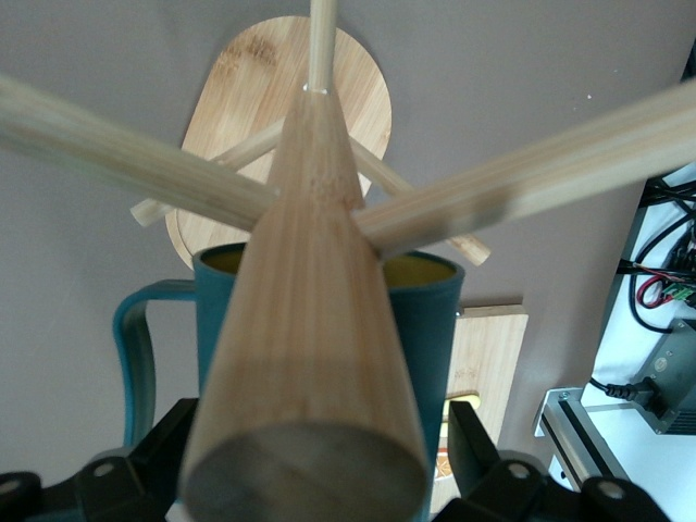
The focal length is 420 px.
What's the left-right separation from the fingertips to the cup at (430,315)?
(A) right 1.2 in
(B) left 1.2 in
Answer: (A) right 1.2 in
